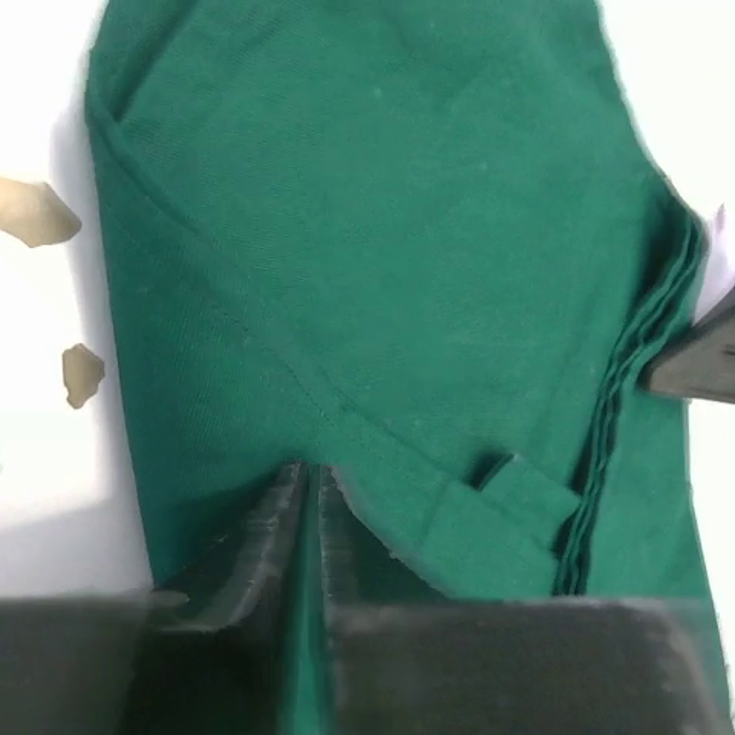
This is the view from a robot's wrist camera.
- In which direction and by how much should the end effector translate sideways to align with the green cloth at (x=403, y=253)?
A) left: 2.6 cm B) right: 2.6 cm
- B
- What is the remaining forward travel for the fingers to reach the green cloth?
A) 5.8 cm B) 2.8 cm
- A
